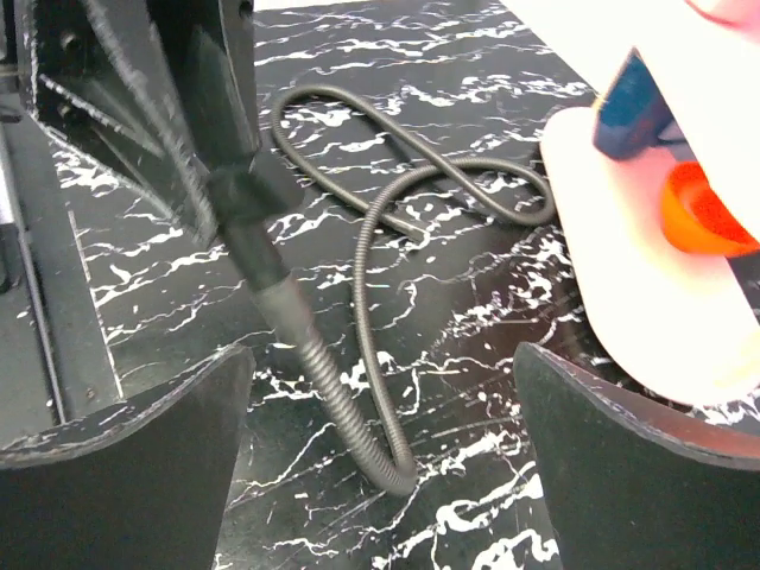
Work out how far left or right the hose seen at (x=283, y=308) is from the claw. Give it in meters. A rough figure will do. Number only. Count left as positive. 0.04
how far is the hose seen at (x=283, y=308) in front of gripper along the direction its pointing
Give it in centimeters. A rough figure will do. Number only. 5
